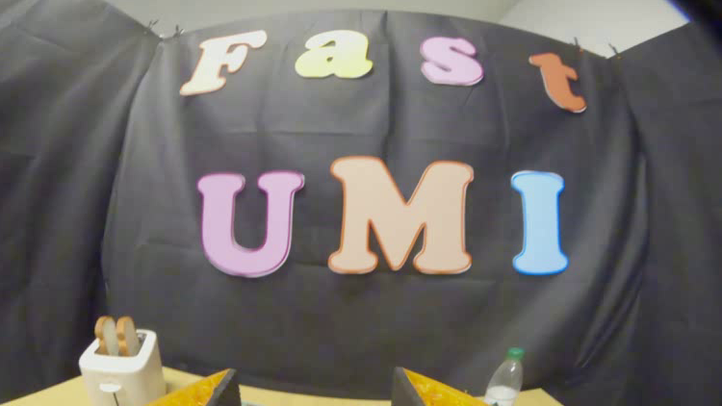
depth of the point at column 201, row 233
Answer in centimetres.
75.0 centimeters
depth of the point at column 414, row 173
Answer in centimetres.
76.4 centimeters
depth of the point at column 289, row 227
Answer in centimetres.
74.4 centimeters
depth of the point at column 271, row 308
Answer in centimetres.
70.9 centimeters
